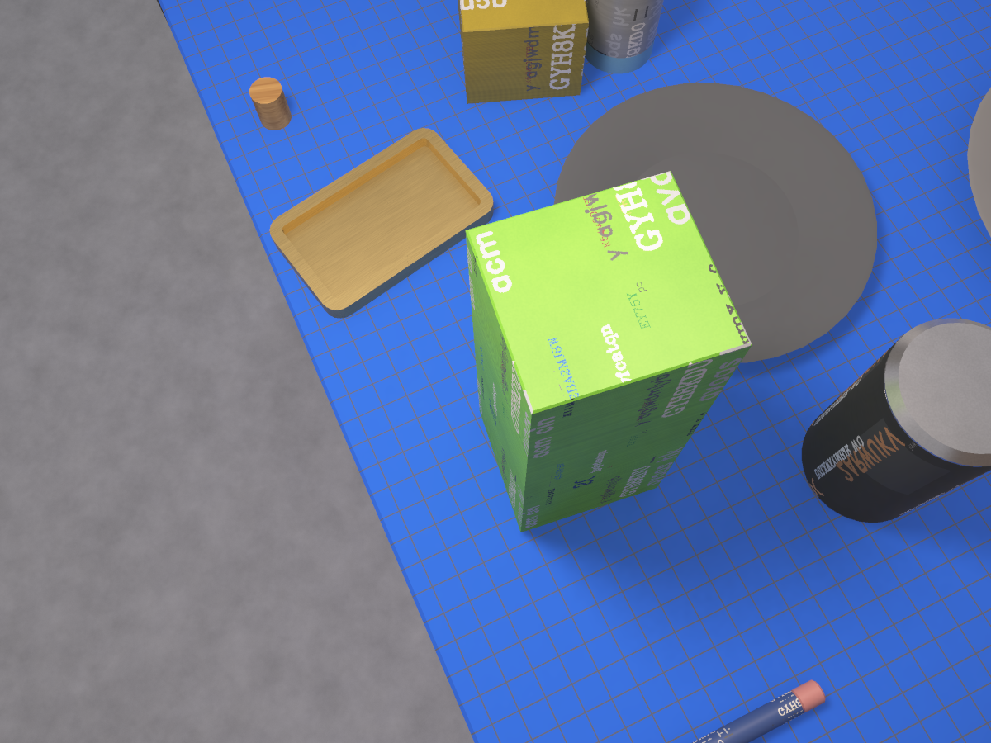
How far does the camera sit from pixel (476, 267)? 0.313 meters
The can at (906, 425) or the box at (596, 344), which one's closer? the box
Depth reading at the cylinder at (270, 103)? 0.544 meters
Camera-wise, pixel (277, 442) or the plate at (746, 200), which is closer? the plate at (746, 200)
